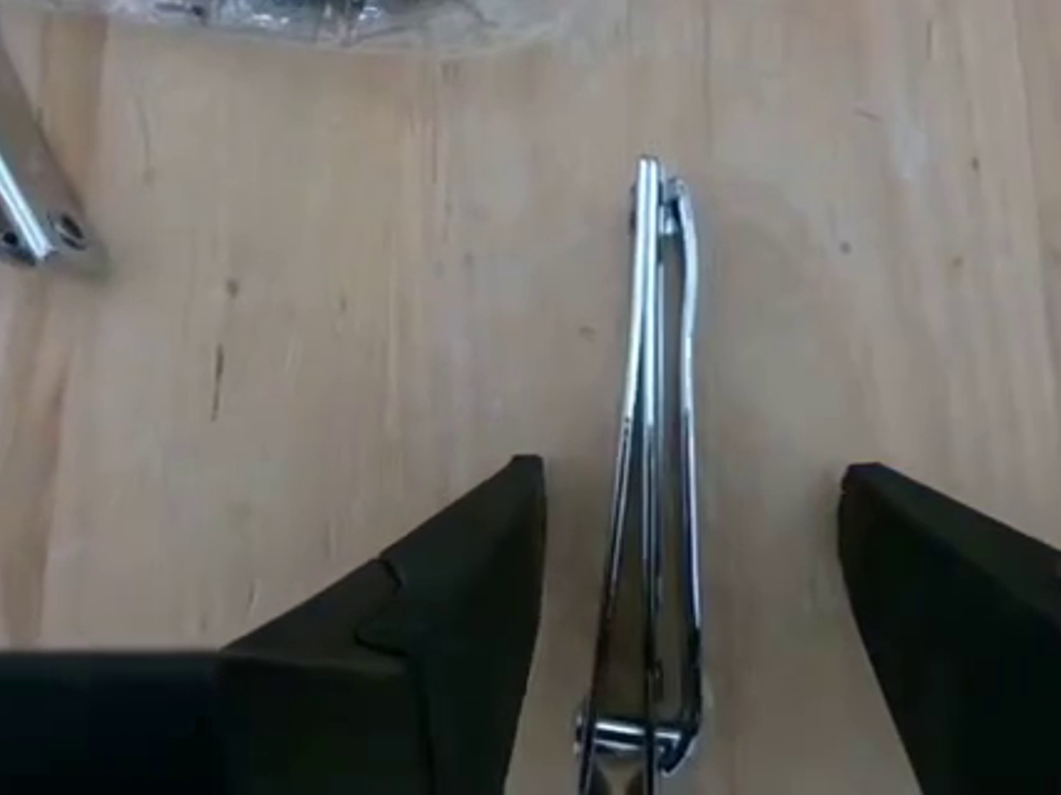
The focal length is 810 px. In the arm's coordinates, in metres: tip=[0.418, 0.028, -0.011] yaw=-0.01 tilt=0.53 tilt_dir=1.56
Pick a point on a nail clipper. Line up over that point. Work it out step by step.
Nail clipper: pixel (652, 473)
Going straight down, the gripper lands at: (686, 488)
Error right in the picture ≈ -0.006 m
Error up in the picture ≈ 0.002 m
Picture right, in the arm's axes = (cos(yaw), sin(yaw)) = (cos(-0.01), sin(-0.01)) = (1.000, -0.010)
Picture up, in the arm's axes = (-sin(yaw), cos(yaw)) = (0.010, 1.000)
Move = error right × picture right + error up × picture up = -0.006 × (1.000, -0.010) + 0.002 × (0.010, 1.000) = (-0.006, 0.002) m
New position = tip + move = (0.418, 0.028) + (-0.006, 0.002) = (0.412, 0.030) m
Distance to move = √((-0.006)² + 0.002²) = 0.006 m
Lined up to begin with (within 0.02 m)? 0.006 < 0.02, so yes
